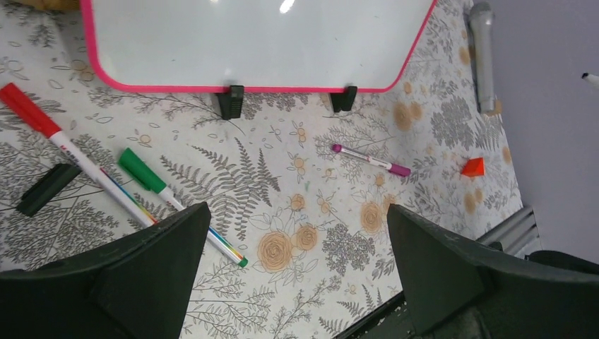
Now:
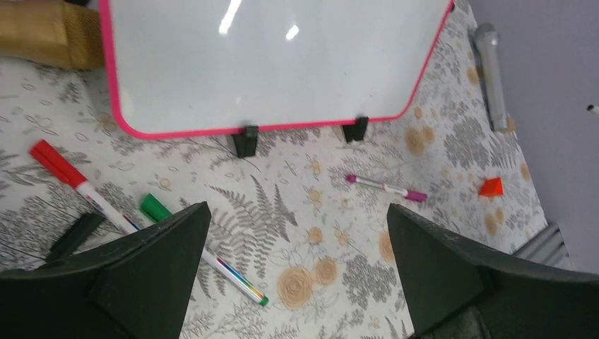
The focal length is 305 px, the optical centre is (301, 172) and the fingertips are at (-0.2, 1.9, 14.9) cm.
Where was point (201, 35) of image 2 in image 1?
out of view
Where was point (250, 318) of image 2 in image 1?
[229, 278]
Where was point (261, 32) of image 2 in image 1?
out of view
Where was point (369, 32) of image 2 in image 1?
out of view
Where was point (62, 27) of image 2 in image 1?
out of view
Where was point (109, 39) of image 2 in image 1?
out of view
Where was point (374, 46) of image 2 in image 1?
[367, 12]
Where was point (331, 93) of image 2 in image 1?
[321, 58]
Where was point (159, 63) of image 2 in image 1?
[139, 10]
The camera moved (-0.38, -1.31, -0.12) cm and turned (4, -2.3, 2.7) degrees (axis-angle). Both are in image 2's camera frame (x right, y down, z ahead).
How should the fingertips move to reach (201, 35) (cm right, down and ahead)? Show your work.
Same point in image 1: out of view, so can't triangulate
Estimated depth ≈ 22.1 cm
Right of the camera = (x - centre x) × depth / focal length = (201 - 301) × 22.1 / 305 = -7.2 cm
Down from the camera = (y - centre y) × depth / focal length = (35 - 172) × 22.1 / 305 = -9.9 cm
From the fingertips = (right, down, depth) - fingertips = (-7.2, -9.9, 22.1) - (-0.2, 1.9, 14.9) = (-7.0, -11.8, 7.2) cm
Between the fingers? no
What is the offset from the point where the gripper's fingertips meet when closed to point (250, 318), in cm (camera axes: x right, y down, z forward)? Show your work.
Same point in image 1: (229, 278)
Lens distortion: small, but the shift is too small to rely on once the turn is undone
Estimated depth ≈ 27.3 cm
Right of the camera = (x - centre x) × depth / focal length = (250 - 301) × 27.3 / 305 = -4.6 cm
Down from the camera = (y - centre y) × depth / focal length = (318 - 172) × 27.3 / 305 = 13.1 cm
From the fingertips = (right, down, depth) - fingertips = (-4.6, 13.1, 27.3) - (-0.2, 1.9, 14.9) = (-4.4, 11.2, 12.4) cm
Between the fingers? no
